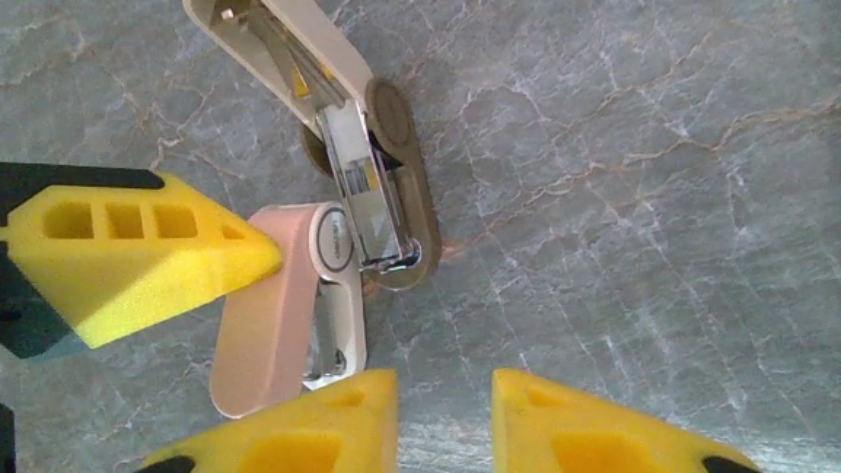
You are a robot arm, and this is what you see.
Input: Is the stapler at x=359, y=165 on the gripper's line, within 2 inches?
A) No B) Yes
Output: B)
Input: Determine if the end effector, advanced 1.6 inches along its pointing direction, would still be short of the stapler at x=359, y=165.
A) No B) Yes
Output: B)
